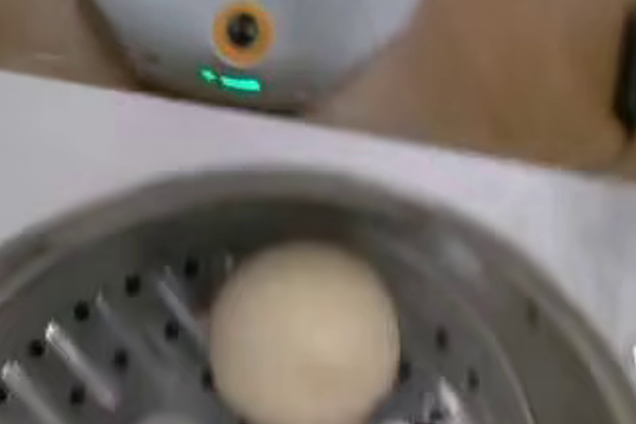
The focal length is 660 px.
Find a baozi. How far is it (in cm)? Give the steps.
Position in the image: (302, 335)
Opposite edges: (209, 339), (399, 339)
Size in pixels = 399 − 209 = 190 px
Actual size ≈ 7.4 cm
Depth = focal length × actual size ÷ size in pixels = 660 × 7.4 ÷ 190 = 25.7 cm
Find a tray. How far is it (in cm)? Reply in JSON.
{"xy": [44, 413], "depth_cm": 26.3}
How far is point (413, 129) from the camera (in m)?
1.207
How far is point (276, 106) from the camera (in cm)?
101.3
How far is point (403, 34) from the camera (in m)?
1.189
